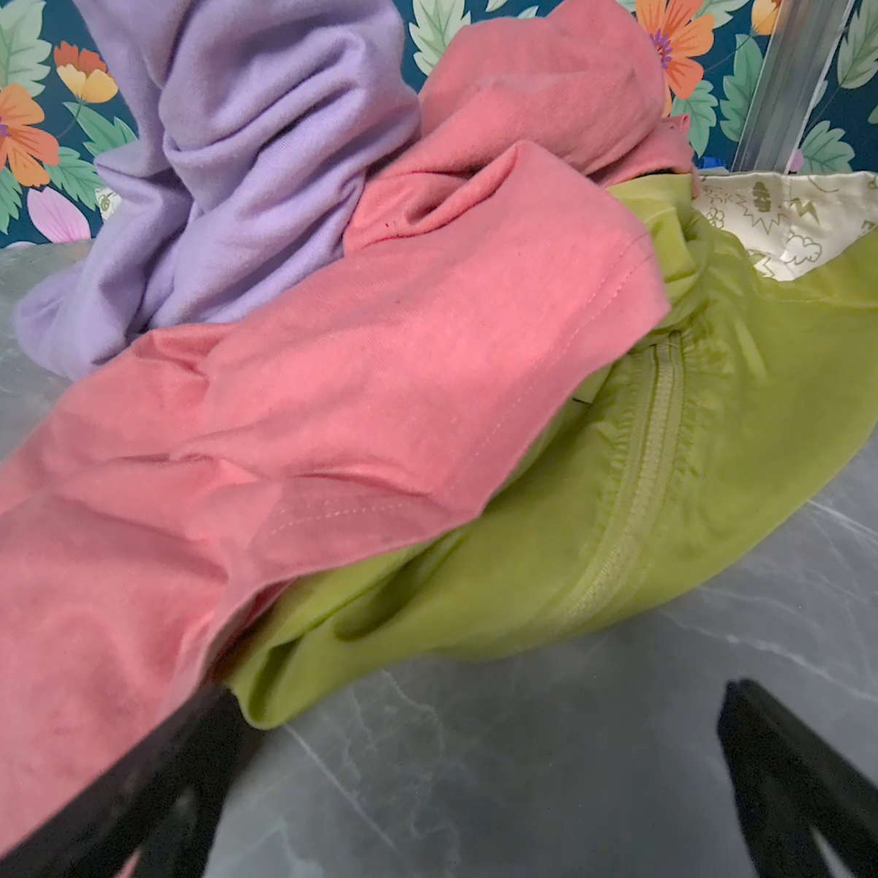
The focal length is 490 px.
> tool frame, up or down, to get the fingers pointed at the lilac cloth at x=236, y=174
up
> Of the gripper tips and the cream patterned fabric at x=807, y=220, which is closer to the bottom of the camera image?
the gripper tips
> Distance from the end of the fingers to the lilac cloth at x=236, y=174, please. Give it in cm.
about 16.7 cm
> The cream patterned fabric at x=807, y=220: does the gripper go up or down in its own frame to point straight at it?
up
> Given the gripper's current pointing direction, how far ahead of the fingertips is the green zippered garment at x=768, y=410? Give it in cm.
about 13.6 cm
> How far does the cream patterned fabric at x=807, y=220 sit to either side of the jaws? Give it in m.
0.194 m to the right
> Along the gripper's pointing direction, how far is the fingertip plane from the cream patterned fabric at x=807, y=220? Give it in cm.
about 23.7 cm
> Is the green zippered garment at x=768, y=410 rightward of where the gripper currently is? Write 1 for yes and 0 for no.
1
